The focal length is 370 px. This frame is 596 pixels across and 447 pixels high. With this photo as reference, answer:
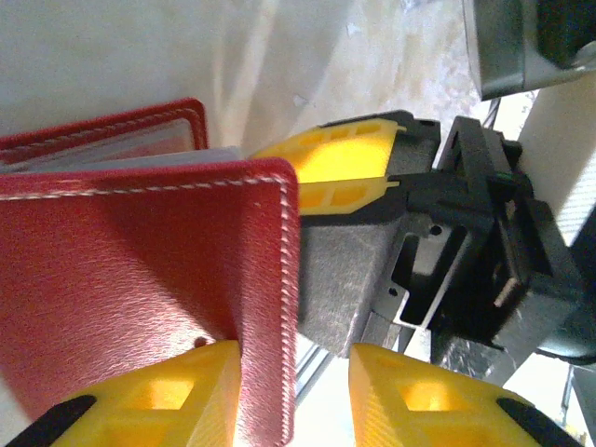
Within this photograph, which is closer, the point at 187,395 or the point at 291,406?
the point at 187,395

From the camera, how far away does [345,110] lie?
0.208 m

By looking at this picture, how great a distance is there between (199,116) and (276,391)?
92 mm

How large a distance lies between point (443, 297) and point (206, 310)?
0.212 feet

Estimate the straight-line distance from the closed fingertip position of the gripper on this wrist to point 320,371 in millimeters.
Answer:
250

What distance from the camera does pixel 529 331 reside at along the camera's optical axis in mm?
82

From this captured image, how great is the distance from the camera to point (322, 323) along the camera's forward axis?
116 millimetres

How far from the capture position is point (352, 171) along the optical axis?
14.7 cm

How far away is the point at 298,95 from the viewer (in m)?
0.169

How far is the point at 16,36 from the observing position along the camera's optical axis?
3.15 inches

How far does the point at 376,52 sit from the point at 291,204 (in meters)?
0.174

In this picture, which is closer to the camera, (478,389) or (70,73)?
(478,389)

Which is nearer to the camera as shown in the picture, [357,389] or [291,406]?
[357,389]

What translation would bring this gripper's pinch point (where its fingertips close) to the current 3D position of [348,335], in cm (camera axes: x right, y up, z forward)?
(1.7, 0.0, 2.1)

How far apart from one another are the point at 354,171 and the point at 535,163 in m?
0.061

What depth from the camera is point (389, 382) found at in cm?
6.9

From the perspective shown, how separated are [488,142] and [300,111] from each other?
0.275ft

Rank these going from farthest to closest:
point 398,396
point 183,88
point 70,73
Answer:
1. point 183,88
2. point 70,73
3. point 398,396

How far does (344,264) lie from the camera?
9.9 centimetres

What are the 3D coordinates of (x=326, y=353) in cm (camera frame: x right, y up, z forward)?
(3.1, -11.2, 32.4)

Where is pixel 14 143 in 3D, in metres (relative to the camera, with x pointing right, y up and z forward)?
(-0.065, 0.019, 0.085)

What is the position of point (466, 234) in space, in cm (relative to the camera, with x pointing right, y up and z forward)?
(4.3, -0.2, 9.0)

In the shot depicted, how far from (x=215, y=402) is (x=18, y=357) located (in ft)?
0.216

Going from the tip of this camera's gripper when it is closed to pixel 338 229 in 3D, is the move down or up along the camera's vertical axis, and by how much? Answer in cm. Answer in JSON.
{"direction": "up", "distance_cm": 3.4}

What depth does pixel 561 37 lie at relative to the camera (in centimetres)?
7.6

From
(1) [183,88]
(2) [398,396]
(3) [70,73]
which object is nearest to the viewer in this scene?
(2) [398,396]

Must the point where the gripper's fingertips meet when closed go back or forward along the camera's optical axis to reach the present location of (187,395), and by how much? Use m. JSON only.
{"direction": "back", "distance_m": 0.023}
